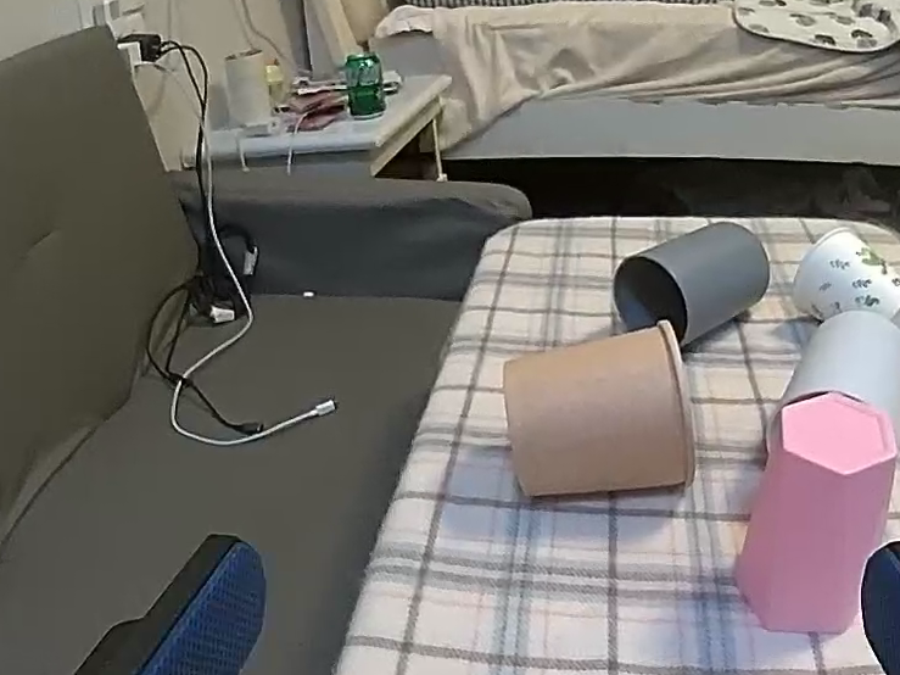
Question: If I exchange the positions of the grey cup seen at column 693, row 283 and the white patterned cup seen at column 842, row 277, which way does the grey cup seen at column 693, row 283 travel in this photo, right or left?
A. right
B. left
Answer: A

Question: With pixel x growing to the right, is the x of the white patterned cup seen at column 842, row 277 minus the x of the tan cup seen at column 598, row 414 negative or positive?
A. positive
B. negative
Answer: A

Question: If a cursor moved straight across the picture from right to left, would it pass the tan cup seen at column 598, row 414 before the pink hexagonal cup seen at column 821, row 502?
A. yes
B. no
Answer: B

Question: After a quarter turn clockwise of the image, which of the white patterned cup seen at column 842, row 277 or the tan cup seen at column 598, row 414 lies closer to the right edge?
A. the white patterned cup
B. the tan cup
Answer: A

